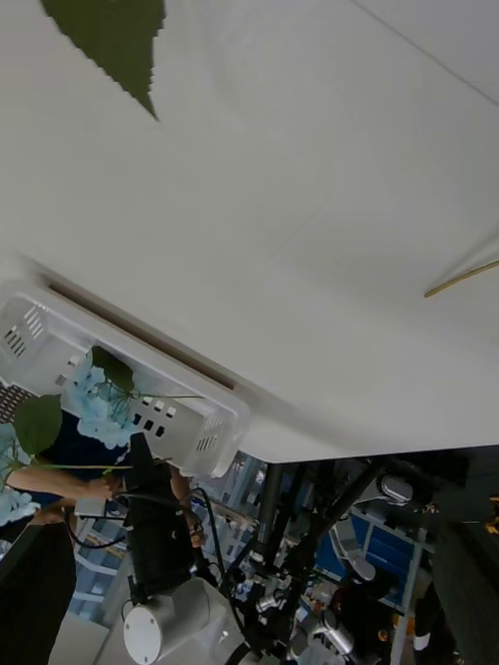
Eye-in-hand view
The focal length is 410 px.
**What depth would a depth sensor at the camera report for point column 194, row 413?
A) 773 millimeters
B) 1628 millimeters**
A) 773 millimeters

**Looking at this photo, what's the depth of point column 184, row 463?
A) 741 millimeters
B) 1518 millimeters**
A) 741 millimeters

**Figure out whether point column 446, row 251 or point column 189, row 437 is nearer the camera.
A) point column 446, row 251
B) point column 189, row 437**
A) point column 446, row 251

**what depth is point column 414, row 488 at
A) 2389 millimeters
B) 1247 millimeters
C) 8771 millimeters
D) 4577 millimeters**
A) 2389 millimeters

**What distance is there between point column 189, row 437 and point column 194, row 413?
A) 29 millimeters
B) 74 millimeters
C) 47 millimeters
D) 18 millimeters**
C) 47 millimeters

